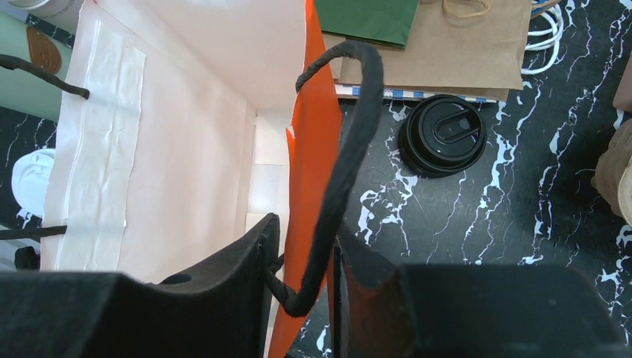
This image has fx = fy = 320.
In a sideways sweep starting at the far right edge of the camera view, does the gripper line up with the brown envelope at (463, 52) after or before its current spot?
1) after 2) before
2
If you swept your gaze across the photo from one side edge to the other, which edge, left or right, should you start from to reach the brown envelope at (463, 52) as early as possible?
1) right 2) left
1
